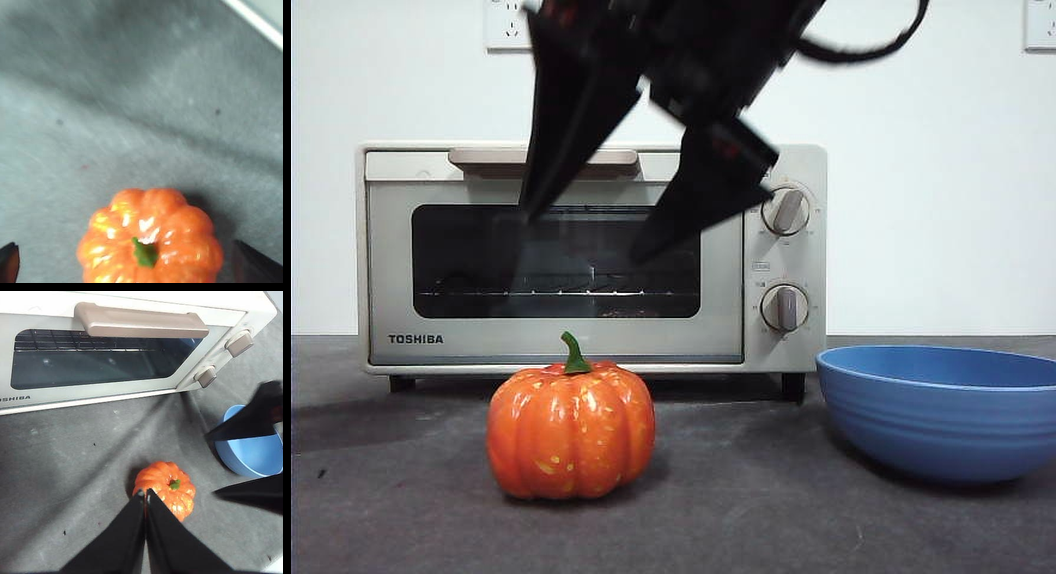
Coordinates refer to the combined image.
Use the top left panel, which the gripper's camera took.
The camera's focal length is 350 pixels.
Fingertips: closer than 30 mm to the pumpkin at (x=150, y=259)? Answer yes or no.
no
